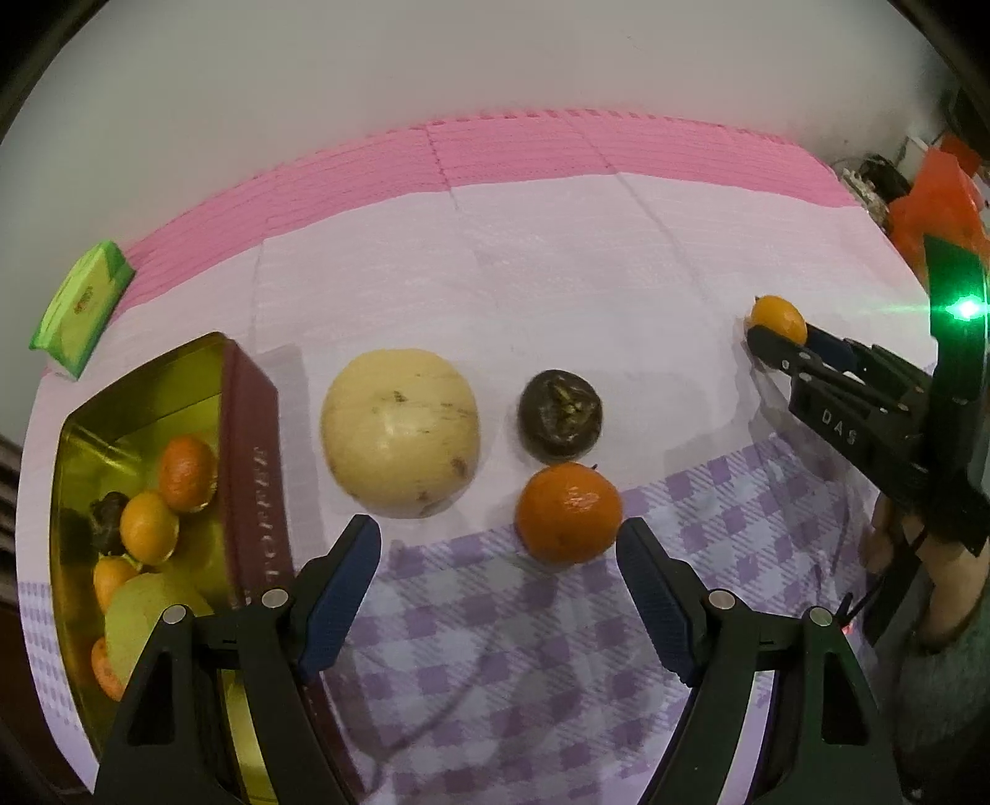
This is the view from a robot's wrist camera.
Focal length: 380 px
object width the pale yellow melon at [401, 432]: 5.9 cm
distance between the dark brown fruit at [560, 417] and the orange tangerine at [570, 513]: 4.3 cm
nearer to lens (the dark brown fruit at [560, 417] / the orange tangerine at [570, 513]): the orange tangerine
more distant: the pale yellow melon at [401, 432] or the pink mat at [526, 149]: the pink mat
